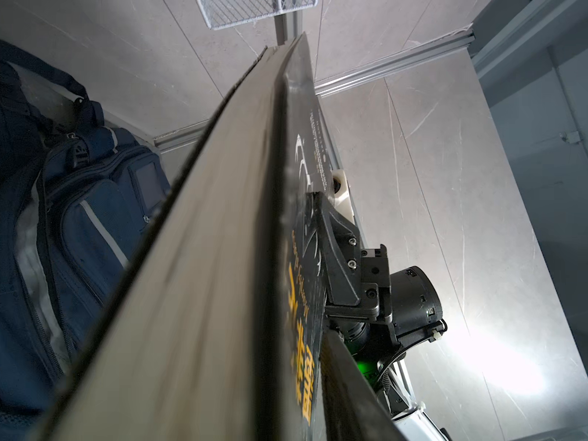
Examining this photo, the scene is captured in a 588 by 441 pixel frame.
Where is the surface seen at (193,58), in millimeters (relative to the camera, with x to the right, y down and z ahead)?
(-195, -294, 459)

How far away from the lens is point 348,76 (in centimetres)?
69.5

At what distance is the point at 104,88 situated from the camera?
45.0 cm

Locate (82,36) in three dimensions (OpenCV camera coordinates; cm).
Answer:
(-32.0, -26.0, 34.8)

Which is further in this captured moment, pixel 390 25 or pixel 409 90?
pixel 409 90

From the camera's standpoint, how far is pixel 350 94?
2.378 ft

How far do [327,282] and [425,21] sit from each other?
697 mm

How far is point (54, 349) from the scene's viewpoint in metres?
0.214

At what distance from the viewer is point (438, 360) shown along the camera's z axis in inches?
27.47

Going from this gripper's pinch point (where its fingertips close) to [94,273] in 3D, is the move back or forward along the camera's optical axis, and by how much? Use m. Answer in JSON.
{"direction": "forward", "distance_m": 0.169}

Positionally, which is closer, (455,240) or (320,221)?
(320,221)

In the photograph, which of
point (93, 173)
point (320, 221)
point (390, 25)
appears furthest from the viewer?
point (390, 25)

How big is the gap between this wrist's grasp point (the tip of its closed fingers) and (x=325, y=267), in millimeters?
87

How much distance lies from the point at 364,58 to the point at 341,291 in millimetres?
657

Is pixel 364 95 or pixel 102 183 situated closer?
pixel 102 183

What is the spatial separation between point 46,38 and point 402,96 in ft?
2.585

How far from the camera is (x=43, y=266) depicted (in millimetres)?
215

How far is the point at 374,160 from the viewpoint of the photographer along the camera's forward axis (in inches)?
28.32

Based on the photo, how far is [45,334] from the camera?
8.17 inches

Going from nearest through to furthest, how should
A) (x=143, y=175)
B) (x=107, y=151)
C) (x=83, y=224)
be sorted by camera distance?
1. (x=83, y=224)
2. (x=107, y=151)
3. (x=143, y=175)

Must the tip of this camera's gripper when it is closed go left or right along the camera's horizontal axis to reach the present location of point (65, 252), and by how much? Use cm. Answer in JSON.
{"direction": "left", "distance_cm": 22.3}

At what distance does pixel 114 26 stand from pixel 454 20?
760 mm

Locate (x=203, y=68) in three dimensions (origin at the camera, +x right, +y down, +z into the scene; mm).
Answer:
(-189, -294, 491)

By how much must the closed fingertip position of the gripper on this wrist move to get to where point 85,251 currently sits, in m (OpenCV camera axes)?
(-0.221, -0.016, 0.162)

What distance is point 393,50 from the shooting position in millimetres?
659

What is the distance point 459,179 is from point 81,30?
0.882 metres

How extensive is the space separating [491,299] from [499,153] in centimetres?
38.1
